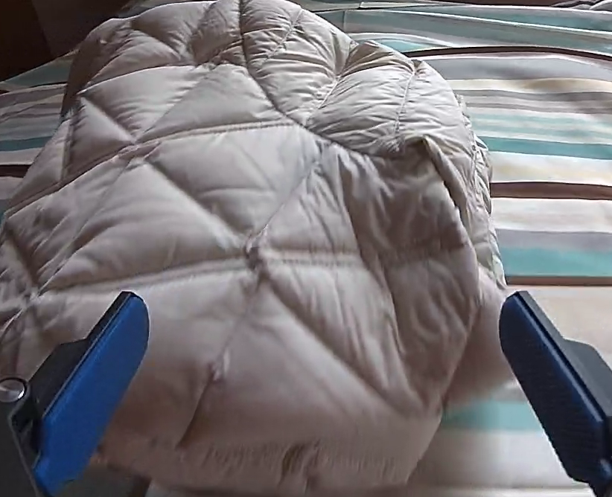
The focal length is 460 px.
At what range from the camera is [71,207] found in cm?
20.1

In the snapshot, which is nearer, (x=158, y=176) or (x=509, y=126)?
(x=158, y=176)

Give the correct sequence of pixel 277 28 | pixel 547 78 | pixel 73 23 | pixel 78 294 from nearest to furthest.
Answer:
pixel 78 294 < pixel 277 28 < pixel 547 78 < pixel 73 23

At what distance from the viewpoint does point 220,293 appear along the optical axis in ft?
0.551

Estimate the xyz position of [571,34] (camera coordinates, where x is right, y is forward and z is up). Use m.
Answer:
(0.328, 0.452, 0.251)

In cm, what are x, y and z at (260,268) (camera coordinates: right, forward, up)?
(-1.7, 17.2, -0.8)

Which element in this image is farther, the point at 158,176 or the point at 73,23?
the point at 73,23

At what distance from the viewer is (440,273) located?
170 millimetres

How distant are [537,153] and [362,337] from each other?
0.852 ft

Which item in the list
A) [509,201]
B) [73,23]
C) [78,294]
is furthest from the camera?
[73,23]

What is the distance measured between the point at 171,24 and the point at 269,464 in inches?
10.90

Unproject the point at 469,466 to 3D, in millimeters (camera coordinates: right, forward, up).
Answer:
(77, 197, -109)

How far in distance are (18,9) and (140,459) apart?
1.834 meters

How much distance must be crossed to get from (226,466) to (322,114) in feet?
0.547

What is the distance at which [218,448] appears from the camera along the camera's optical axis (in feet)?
0.562

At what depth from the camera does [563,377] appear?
85 millimetres

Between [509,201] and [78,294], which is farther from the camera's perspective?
[509,201]

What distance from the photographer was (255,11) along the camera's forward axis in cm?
27.0

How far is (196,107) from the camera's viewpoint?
0.745 ft

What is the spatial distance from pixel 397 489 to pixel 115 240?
169 millimetres

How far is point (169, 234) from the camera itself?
0.178m

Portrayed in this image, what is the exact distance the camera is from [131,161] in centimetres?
21.1

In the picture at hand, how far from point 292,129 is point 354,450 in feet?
0.483
